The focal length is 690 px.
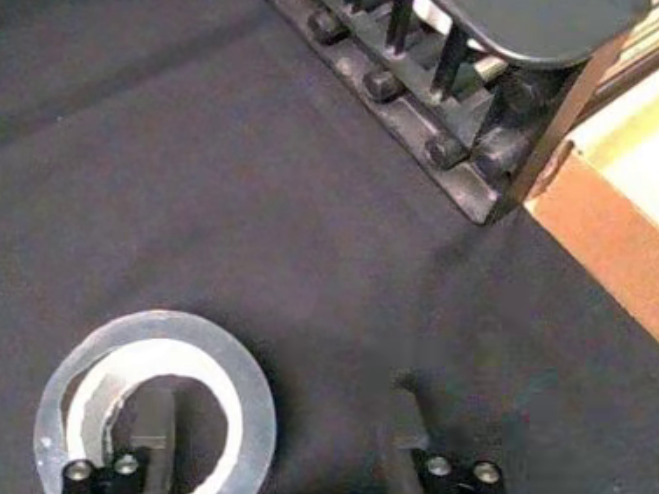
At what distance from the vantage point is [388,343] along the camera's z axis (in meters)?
0.204

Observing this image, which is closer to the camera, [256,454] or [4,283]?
[256,454]

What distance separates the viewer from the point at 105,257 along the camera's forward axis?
0.211 m

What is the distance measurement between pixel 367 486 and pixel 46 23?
20.1 cm

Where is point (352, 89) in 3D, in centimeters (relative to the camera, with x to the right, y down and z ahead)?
(0.8, -5.5, 24.1)

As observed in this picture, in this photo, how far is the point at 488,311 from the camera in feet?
0.686

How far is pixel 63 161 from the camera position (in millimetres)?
225

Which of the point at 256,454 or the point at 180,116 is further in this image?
the point at 180,116

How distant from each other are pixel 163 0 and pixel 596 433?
0.685 feet

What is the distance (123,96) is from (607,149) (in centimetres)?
15.9

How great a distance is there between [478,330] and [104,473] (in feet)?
0.363

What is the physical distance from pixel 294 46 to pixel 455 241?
9.4 centimetres

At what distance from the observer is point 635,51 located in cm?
18.9

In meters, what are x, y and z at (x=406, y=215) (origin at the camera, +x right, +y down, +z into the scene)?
(0.024, -0.010, 0.222)

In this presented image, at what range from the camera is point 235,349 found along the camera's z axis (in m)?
0.189

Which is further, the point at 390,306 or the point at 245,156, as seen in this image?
the point at 245,156

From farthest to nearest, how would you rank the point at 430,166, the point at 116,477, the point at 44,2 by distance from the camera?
1. the point at 44,2
2. the point at 430,166
3. the point at 116,477

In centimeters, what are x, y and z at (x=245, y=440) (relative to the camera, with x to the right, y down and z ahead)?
(-2.2, 5.0, 17.9)

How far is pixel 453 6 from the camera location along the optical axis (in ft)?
0.477

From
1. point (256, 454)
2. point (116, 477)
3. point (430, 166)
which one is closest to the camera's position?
point (116, 477)

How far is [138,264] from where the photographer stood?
211 mm

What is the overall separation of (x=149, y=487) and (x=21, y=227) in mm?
103

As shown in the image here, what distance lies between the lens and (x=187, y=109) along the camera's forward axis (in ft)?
0.776
